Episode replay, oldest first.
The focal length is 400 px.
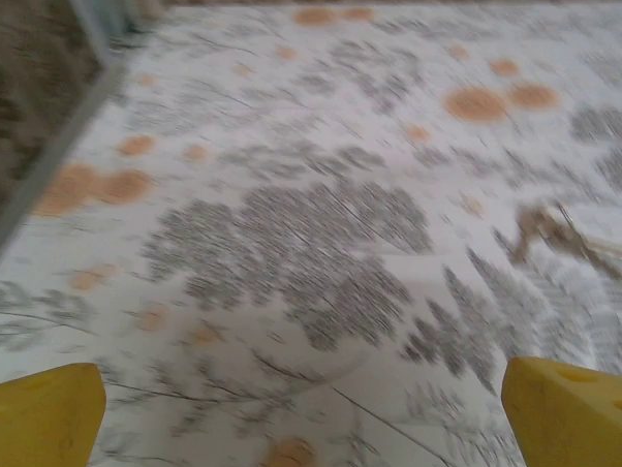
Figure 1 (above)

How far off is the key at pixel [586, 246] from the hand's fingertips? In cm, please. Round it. 19 cm.
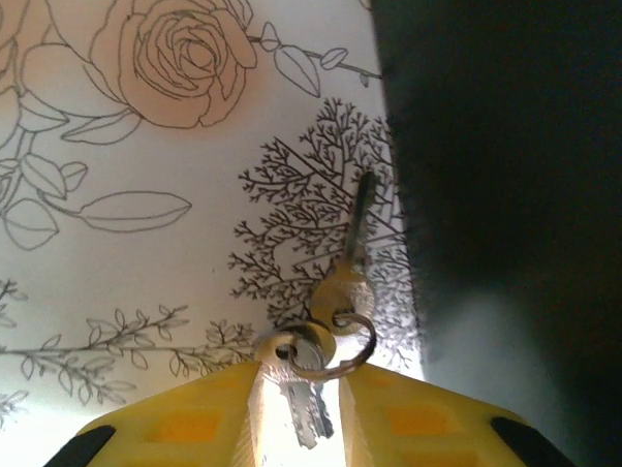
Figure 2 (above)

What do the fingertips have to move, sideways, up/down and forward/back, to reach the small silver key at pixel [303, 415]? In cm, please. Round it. 0 cm right, 2 cm down, 0 cm forward.
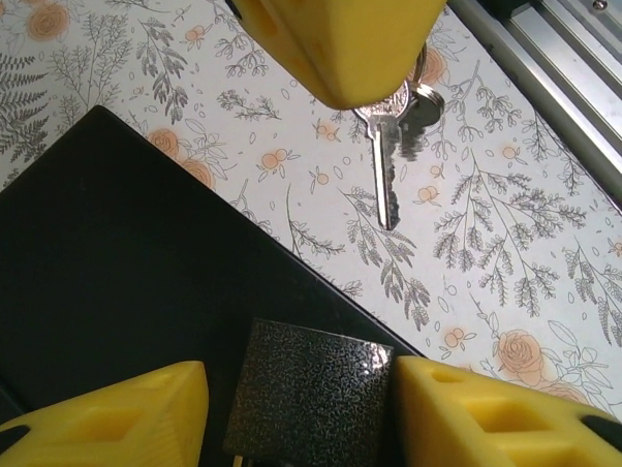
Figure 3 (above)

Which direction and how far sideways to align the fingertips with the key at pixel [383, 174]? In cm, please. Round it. 2 cm right.
